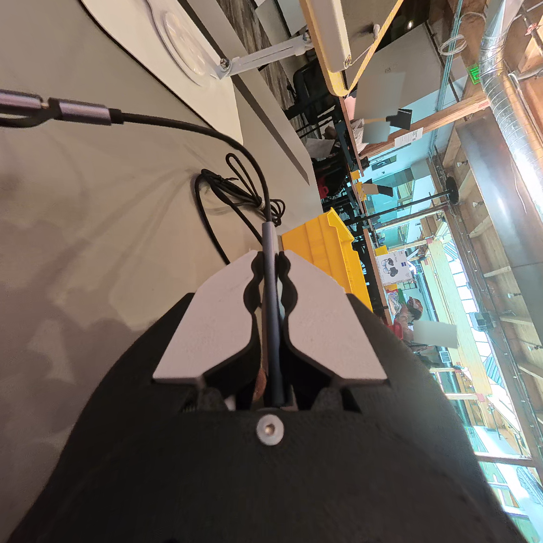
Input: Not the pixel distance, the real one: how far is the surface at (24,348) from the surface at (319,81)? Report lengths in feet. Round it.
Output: 11 feet
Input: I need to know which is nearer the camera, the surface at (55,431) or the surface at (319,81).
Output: the surface at (55,431)
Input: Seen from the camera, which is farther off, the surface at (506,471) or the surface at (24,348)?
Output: the surface at (506,471)
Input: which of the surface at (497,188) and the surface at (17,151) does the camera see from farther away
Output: the surface at (497,188)
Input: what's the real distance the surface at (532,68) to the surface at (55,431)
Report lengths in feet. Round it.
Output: 18 feet
